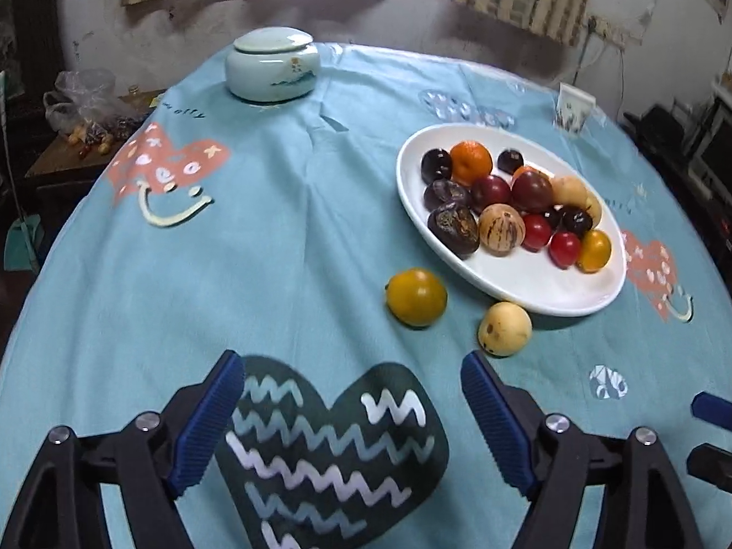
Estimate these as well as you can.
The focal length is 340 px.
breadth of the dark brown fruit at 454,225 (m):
0.044
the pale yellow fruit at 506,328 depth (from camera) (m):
0.204
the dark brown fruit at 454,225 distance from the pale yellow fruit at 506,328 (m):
0.088
